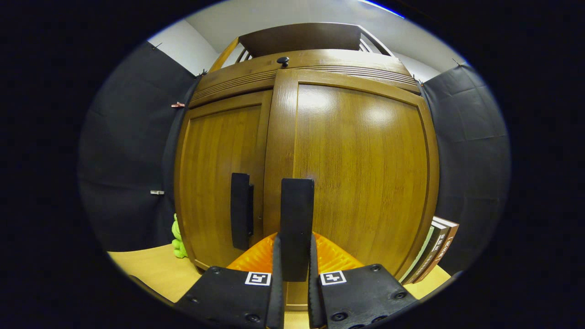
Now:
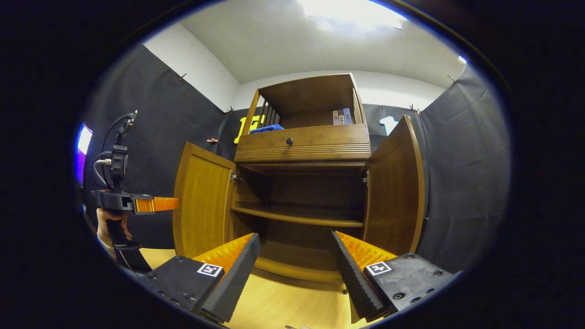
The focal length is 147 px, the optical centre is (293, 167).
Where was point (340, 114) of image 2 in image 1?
hidden
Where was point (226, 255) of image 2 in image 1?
on the gripper
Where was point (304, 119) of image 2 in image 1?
hidden
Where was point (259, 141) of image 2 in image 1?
[230, 72]
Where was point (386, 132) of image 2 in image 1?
hidden
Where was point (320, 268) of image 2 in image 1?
hidden
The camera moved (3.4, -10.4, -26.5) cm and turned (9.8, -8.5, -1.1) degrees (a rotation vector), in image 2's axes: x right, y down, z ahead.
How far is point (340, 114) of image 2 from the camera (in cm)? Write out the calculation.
Match in image 1: hidden, so can't triangulate
Depth ≈ 78.4 cm
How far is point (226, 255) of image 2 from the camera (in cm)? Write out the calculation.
Match in image 1: it moves with the camera, so can't triangulate
Depth ≈ 9.0 cm
